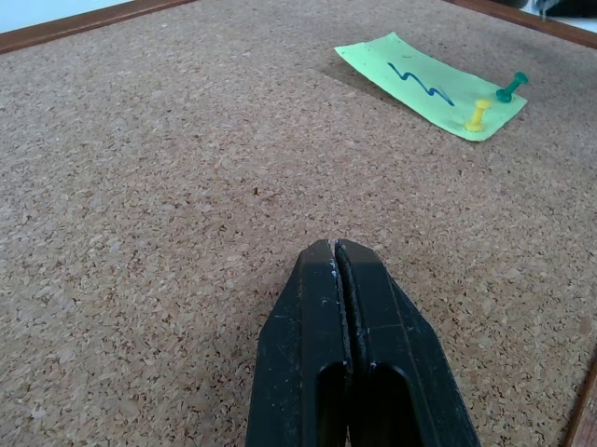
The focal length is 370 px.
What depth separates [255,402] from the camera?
0.184 feet

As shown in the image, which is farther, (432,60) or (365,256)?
(432,60)

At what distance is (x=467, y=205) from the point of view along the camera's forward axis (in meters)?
0.13

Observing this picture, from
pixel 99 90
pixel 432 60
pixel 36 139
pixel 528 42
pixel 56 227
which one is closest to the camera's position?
pixel 56 227

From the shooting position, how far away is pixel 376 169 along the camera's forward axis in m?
0.14

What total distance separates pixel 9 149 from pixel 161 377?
0.11 metres

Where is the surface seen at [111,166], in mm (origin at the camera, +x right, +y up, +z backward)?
(-67, 21, -130)

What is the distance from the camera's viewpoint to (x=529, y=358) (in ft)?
0.31

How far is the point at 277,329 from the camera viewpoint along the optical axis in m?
0.07

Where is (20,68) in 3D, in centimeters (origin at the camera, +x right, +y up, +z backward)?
(-13.0, 7.3, -17.0)

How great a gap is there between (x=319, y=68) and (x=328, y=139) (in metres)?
0.06

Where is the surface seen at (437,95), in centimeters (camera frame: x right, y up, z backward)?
(6.5, 6.0, -17.0)

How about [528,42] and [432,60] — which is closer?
[432,60]

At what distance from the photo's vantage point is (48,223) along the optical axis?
11.4cm

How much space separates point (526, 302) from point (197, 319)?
93 millimetres

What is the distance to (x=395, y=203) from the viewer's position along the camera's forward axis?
0.13 metres

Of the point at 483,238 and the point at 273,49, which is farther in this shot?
the point at 273,49

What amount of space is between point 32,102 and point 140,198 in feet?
0.26

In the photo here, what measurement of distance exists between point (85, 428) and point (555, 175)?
171mm

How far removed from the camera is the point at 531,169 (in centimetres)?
14.2

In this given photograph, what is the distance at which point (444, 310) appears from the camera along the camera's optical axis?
0.334ft

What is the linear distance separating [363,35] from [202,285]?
6.95 inches

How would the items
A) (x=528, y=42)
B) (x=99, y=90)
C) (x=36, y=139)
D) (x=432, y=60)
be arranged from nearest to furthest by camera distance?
(x=36, y=139)
(x=99, y=90)
(x=432, y=60)
(x=528, y=42)
